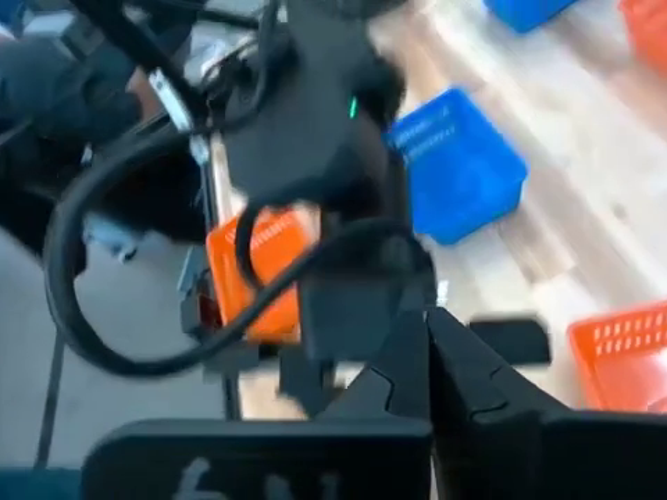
Please identify which of point [395, 354] and point [13, 420] is nearest the camera.
[A] point [395, 354]
[B] point [13, 420]
[A] point [395, 354]
Which of point [456, 385] and point [203, 409] is the camera farther from?
[A] point [456, 385]
[B] point [203, 409]
[B] point [203, 409]
Estimate depth: point [100, 250].
[A] 5.5 meters
[B] 2.5 meters
[B] 2.5 meters
Now find how far point [203, 409] is from point [456, 385].
[A] 0.7 meters
[B] 0.4 meters
[C] 1.7 meters
[D] 1.1 meters
[C] 1.7 meters
How far does point [78, 446] sit from point [395, 354]?
[A] 3.3 meters
[B] 7.3 meters
[C] 2.2 meters
[D] 4.9 meters
[C] 2.2 meters
